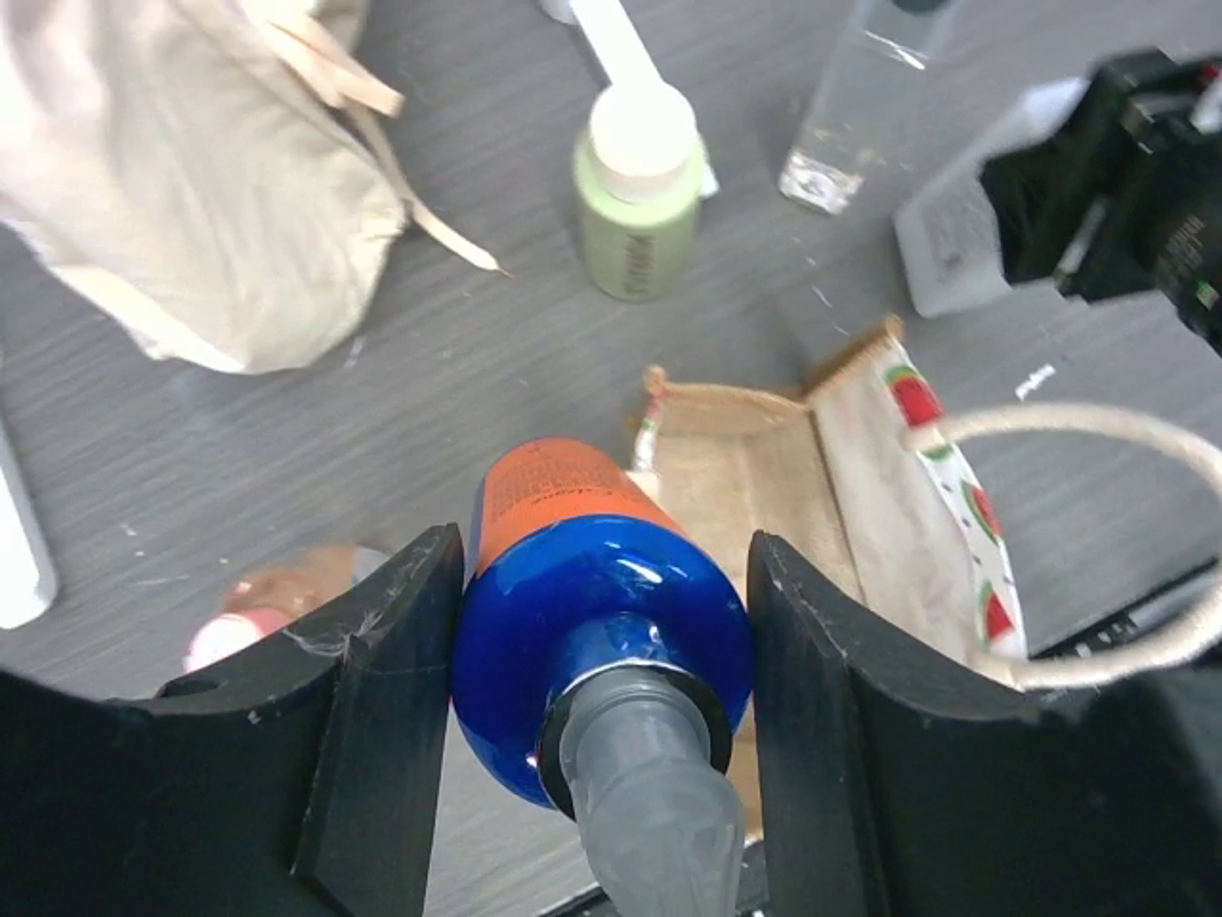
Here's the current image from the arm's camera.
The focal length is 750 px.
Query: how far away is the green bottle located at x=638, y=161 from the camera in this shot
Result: About 34.5 cm
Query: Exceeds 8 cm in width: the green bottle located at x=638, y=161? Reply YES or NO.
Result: NO
